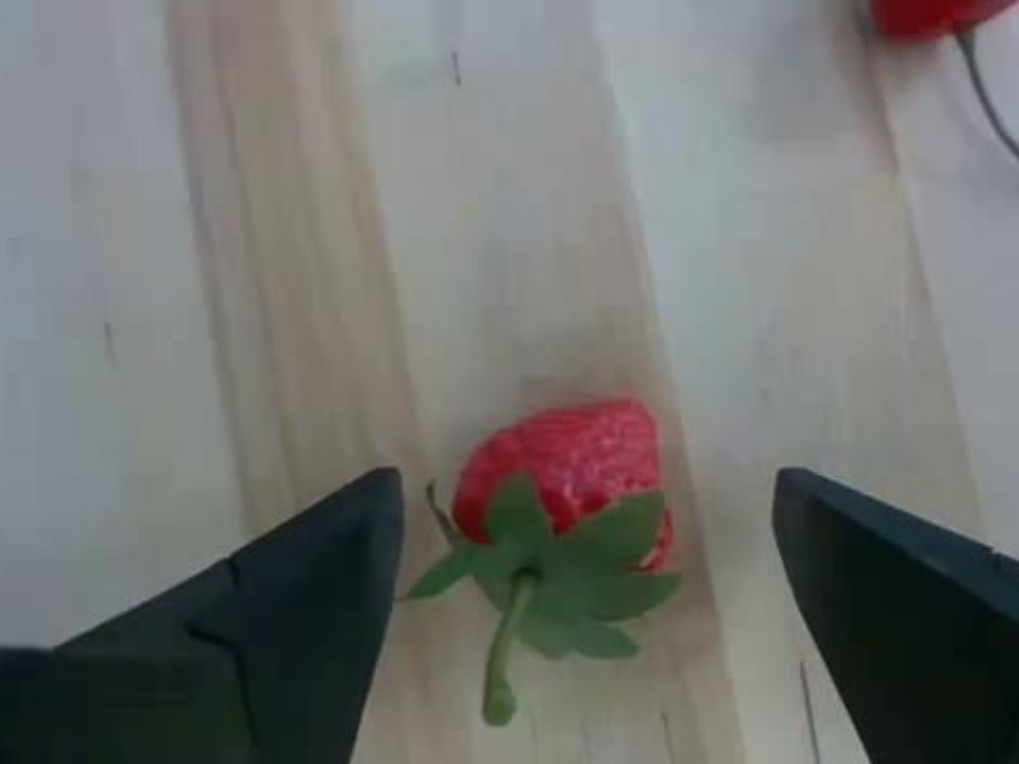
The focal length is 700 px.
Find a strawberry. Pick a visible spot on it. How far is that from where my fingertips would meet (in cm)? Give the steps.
Where the fingertips would meet: pixel (611, 500), depth ≈ 10.9 cm
Strawberry: pixel (557, 533), depth ≈ 9.7 cm
Ahead = object depth − fingertip depth = 9.7 − 10.9 = -1.2 cm
Right of the fingertips ≈ -0.9 cm
Down from the fingertips ≈ 0.3 cm
Distance = √(ahead² + right² + down²) = √((-1.2)² + (-0.9)² + 0.3²) = 1.5 cm
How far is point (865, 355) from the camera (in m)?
0.114
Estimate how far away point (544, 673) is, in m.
0.112
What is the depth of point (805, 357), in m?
0.114
